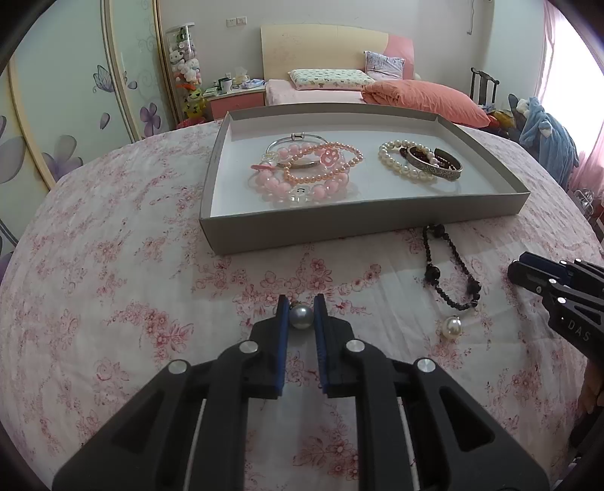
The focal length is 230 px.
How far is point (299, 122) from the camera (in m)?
0.272
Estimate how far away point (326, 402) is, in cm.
9.5
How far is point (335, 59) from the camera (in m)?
1.562
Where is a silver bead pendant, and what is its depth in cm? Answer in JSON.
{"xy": [301, 312], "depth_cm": 11.9}
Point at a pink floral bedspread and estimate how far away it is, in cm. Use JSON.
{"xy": [114, 287], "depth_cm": 13.2}
